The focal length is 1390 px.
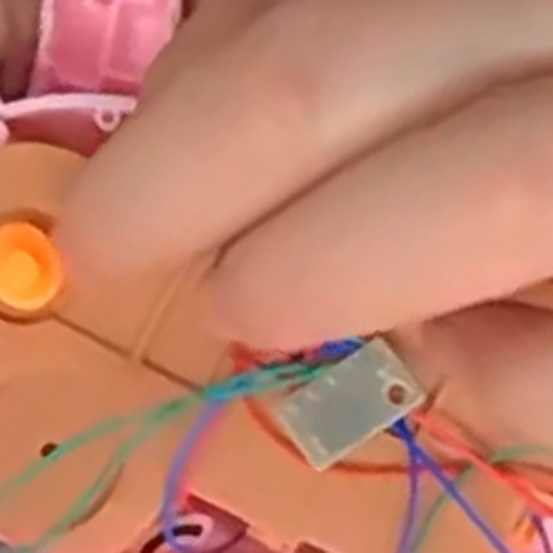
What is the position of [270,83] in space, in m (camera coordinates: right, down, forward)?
(-0.001, -0.018, 0.129)

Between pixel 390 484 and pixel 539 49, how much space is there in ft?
0.206

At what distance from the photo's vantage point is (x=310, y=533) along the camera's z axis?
0.560 ft

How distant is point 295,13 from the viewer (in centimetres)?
13.0

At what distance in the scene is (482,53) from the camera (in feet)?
0.421

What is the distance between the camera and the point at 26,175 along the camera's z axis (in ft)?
0.594

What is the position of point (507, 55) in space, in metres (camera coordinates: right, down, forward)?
(0.021, -0.020, 0.128)

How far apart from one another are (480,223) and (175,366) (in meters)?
0.065

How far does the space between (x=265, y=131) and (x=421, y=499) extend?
0.058 m

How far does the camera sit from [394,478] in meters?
0.169

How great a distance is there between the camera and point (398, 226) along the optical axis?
123mm

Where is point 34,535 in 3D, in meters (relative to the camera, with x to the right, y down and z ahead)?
(-0.031, 0.033, 0.176)

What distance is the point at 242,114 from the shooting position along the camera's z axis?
0.426ft

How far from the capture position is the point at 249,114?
0.425 feet

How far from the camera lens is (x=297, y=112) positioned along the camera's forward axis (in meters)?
0.128

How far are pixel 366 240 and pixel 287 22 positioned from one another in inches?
0.86

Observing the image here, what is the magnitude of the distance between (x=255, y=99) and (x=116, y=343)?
0.056 metres
